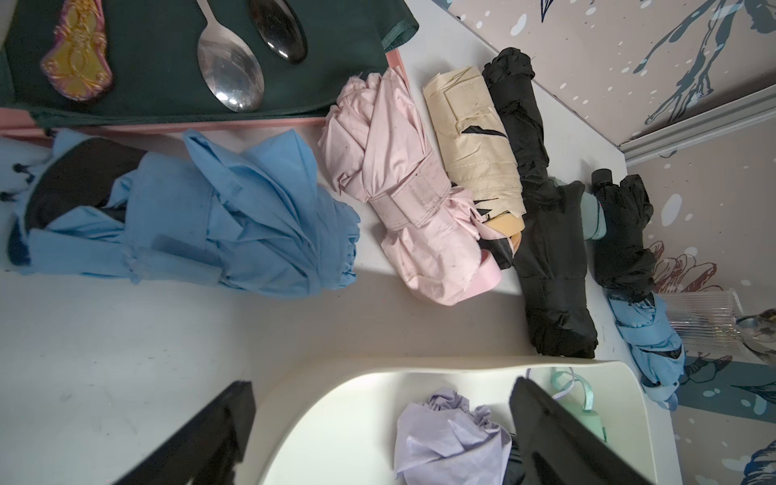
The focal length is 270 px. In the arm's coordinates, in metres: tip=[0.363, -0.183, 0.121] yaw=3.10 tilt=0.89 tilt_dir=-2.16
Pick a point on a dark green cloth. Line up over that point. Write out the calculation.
Dark green cloth: pixel (146, 63)
Where the gripper would land: (297, 353)
Offset right in the image ~ -0.104 m
Offset up in the image ~ 0.160 m
Image right, in the arm's axes = (cos(yaw), sin(yaw)) = (cos(3.10), sin(3.10)) = (-0.999, 0.042)
Image up, in the arm's axes = (-sin(yaw), cos(yaw)) = (-0.042, -0.999)
Move = offset right * image right + offset up * image up = -0.104 * (-0.999, 0.042) + 0.160 * (-0.042, -0.999) = (0.097, -0.164) m
Goal = tip + move = (0.363, -0.183) + (0.097, -0.164) = (0.460, -0.347) m
Length of the move = sqrt(0.097**2 + (-0.164)**2) = 0.191 m
Lined up to begin with (within 0.02 m)? 0.191 >= 0.02, so no
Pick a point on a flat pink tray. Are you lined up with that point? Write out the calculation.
Flat pink tray: pixel (211, 126)
Where the gripper would land: (297, 353)
Offset right in the image ~ -0.068 m
Offset up in the image ~ 0.132 m
Image right, in the arm's axes = (cos(yaw), sin(yaw)) = (cos(3.10), sin(3.10)) = (-0.999, 0.042)
Image up, in the arm's axes = (-sin(yaw), cos(yaw)) = (-0.042, -0.999)
Move = offset right * image right + offset up * image up = -0.068 * (-0.999, 0.042) + 0.132 * (-0.042, -0.999) = (0.062, -0.135) m
Goal = tip + move = (0.363, -0.183) + (0.062, -0.135) = (0.425, -0.318) m
Length of the move = sqrt(0.062**2 + (-0.135)**2) = 0.149 m
Lined up (within 0.02 m)? 0.149 >= 0.02, so no
